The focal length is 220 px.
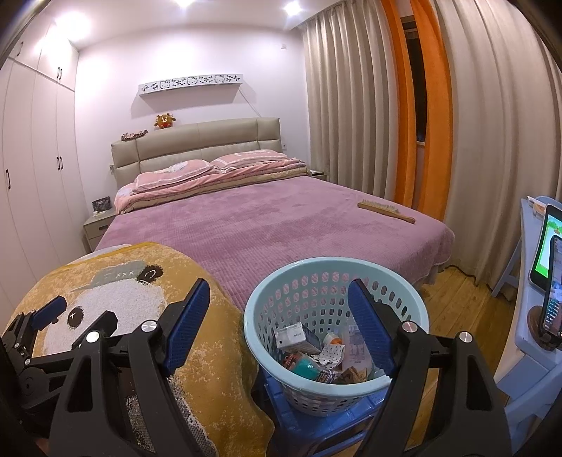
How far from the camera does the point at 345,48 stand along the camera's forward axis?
1547 millimetres

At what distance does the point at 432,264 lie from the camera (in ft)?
3.049

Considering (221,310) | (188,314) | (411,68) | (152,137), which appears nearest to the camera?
(188,314)

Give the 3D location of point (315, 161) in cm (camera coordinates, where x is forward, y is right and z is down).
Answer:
(266.1, 43.6, -85.9)

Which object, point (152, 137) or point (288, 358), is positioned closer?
point (288, 358)

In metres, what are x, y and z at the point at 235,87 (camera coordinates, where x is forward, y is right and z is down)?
(2.063, -0.524, -1.621)

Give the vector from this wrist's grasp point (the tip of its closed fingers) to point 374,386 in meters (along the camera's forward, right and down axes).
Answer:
(0.036, 0.096, 0.128)

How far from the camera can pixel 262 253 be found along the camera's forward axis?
0.749 meters

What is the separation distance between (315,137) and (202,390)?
2.702m

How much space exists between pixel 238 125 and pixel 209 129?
0.324m

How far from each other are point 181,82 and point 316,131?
167.9 cm

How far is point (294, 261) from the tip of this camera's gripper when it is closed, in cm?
57.3

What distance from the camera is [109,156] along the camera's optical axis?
1673 millimetres

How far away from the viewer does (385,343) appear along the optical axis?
7.4 cm

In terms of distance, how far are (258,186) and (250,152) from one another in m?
0.436

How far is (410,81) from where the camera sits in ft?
3.883

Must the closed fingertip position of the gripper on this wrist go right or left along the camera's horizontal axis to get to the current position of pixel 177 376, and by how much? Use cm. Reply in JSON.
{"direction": "left", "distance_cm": 11.0}

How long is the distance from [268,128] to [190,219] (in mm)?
1638

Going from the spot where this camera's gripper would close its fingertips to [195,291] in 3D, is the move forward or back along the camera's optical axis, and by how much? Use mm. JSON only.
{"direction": "back", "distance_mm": 23}

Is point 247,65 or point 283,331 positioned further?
point 247,65

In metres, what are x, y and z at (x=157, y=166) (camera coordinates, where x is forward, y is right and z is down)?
(1.797, -1.201, -0.601)

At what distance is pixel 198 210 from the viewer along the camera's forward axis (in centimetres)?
123.5

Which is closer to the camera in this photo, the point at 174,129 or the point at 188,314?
the point at 188,314

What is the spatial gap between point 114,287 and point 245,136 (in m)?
2.200

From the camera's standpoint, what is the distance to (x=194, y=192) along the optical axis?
154.8 centimetres

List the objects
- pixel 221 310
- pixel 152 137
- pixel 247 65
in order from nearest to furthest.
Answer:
pixel 221 310 < pixel 152 137 < pixel 247 65

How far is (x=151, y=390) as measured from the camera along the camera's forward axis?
4.5 centimetres
